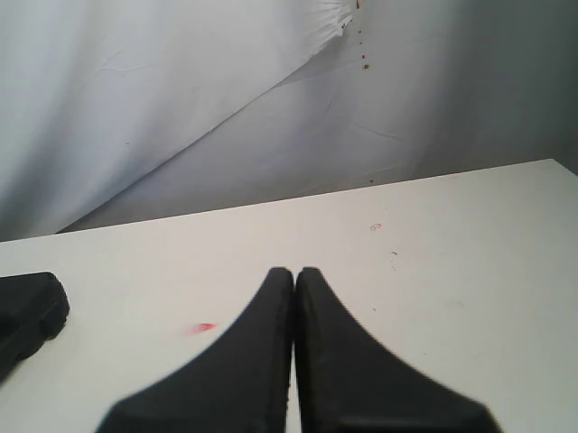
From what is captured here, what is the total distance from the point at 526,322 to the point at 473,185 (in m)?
0.283

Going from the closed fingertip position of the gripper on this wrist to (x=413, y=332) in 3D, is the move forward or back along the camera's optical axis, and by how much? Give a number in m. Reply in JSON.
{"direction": "forward", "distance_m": 0.279}

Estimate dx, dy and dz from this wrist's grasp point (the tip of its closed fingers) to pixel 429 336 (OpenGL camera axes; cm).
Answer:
(12.2, -8.7, -27.2)

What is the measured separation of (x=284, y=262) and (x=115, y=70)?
0.595 m

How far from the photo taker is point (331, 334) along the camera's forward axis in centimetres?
8.1

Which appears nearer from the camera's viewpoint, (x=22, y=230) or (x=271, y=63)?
(x=271, y=63)

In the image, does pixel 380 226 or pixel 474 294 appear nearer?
pixel 474 294

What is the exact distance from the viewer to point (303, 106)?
92.1cm

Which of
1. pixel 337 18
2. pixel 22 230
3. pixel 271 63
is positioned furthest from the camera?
pixel 22 230

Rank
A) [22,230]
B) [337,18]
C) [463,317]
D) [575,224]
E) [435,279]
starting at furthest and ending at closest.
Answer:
[22,230]
[337,18]
[575,224]
[435,279]
[463,317]

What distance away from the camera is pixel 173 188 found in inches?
39.71

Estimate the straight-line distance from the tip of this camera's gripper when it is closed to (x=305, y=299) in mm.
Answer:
27

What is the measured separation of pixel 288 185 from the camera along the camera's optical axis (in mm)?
999

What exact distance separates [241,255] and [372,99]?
0.489 metres

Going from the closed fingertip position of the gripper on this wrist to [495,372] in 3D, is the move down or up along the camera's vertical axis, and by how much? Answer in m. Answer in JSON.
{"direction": "down", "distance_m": 0.100}

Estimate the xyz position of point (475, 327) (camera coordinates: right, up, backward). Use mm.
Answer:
(163, -113, -391)

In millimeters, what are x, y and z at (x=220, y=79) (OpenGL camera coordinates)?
(-136, 240, -901)

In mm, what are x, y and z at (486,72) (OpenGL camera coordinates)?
(385, 245, -873)

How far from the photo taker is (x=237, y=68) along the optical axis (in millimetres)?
889

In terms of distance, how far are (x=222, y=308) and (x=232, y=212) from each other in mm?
244

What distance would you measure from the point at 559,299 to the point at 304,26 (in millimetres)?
641

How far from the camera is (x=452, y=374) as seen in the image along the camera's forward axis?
1.154 ft

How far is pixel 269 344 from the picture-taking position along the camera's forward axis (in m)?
0.077

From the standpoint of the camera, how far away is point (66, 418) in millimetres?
384

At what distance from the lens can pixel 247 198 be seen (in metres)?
1.016

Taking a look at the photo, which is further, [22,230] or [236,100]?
[22,230]

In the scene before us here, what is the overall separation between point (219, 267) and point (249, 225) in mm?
104
